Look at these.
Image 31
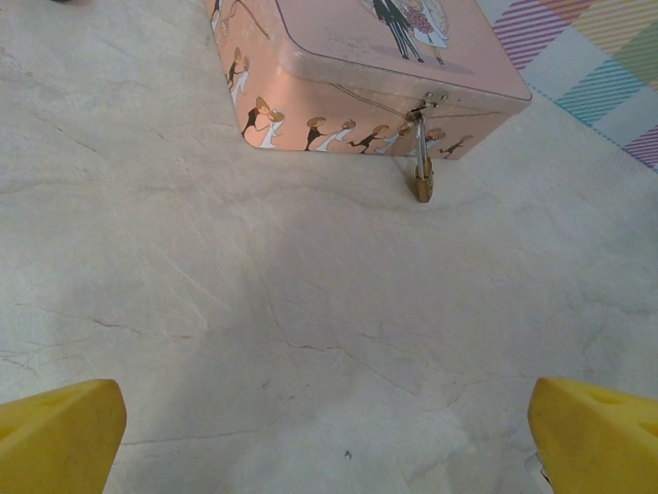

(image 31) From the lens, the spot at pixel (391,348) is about 26.9 centimeters away.
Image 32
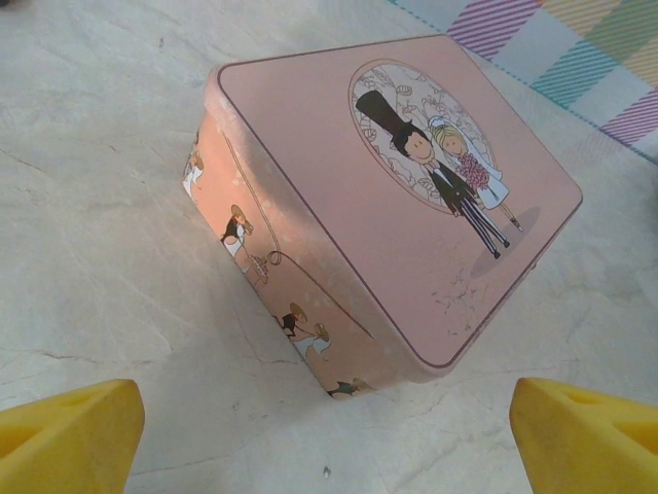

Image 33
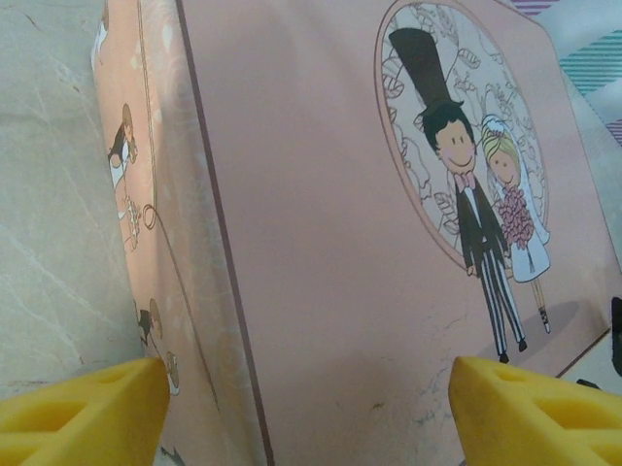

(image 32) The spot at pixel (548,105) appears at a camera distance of 60.4 centimeters.
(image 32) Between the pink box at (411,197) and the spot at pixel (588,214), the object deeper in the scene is the spot at pixel (588,214).
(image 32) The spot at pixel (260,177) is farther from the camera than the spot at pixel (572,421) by 11.6 centimeters.
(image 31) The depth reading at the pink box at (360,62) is 24.2 centimeters.
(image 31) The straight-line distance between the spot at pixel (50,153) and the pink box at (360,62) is 18.3 centimeters.
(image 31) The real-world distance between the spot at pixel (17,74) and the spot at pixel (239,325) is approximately 19.1 centimeters.
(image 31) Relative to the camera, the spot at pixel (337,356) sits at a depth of 24.7 centimeters.
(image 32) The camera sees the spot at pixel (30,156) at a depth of 21.6 centimeters.
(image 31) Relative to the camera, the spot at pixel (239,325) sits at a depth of 22.7 centimeters.
